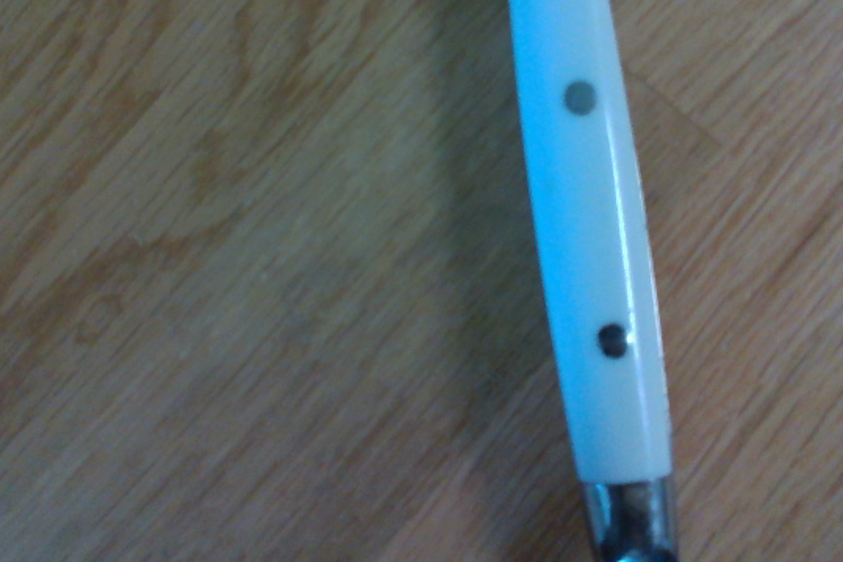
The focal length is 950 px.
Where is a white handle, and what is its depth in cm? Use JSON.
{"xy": [584, 179], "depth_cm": 13.3}
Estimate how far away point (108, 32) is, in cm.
15.7
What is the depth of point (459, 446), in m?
0.149
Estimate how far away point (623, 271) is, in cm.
13.2
